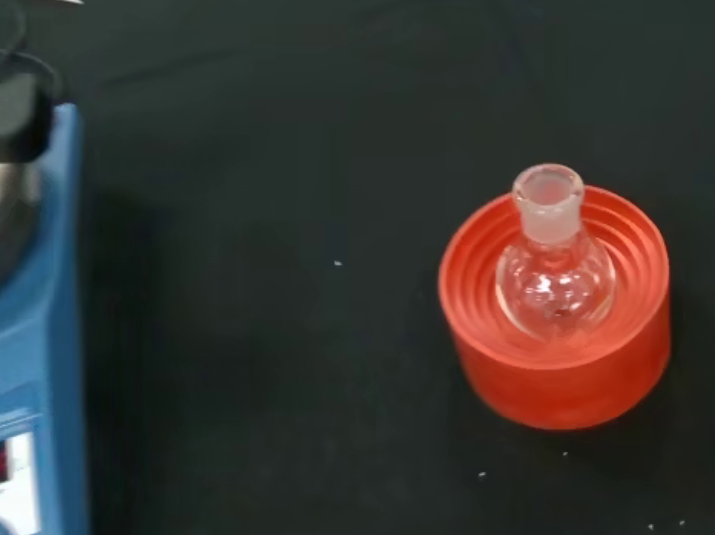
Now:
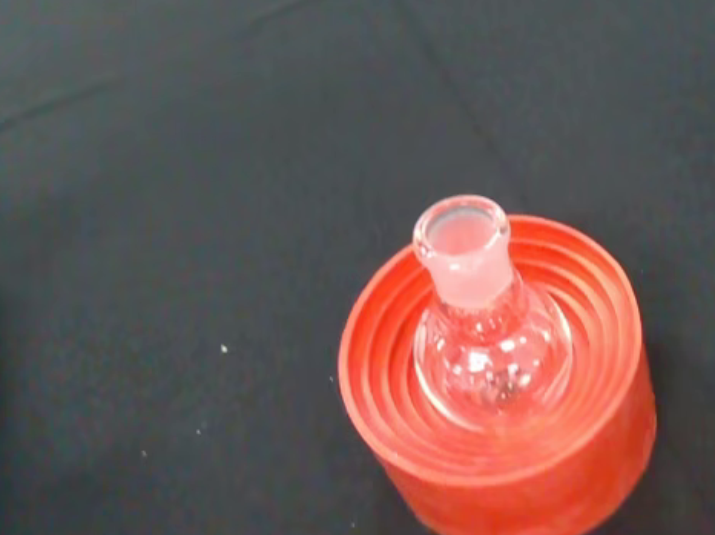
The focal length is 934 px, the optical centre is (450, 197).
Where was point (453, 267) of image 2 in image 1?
[540, 212]
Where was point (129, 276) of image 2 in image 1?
[264, 200]
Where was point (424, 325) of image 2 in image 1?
[505, 256]
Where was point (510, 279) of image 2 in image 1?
[577, 229]
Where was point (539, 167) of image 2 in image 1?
[600, 153]
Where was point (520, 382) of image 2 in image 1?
[572, 307]
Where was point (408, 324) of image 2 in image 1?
[493, 254]
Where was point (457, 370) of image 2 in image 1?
[528, 290]
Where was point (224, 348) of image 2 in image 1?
[338, 263]
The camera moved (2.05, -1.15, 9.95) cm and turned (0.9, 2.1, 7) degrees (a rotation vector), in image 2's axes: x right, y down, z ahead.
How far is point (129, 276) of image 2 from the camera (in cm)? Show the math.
In image 1: (264, 200)
Lens distortion: small
Without the rotation = (264, 200) rotated by (-0.9, -2.1, -7) degrees = (231, 240)
Shift in x = 231 − 129 = 102 px
Pixels from centre = 231 − 450 = -219 px
Depth = (focal length × move right − pixels from centre × move ahead) ÷ shift = (934 × 2.05 − (-219) × 9.95) ÷ 102 = (1914.7 − (-2179.05)) ÷ 102 = 4093.75 ÷ 102 = 40.1 cm
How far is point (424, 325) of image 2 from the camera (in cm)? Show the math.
In image 1: (505, 256)
Lens distortion: small
Without the rotation = (505, 256) rotated by (-0.9, -2.1, -7) degrees = (478, 266)
Shift in y = 266 − 325 = -59 px
Pixels from centre = 266 − 197 = 69 px
Depth = (focal length × move down − pixels from centre × move ahead) ÷ shift = (934 × (-1.15) − 69 × 9.95) ÷ (-59) = (-1074.1 − 686.55) ÷ (-59) = -1760.65 ÷ (-59) = 29.8 cm
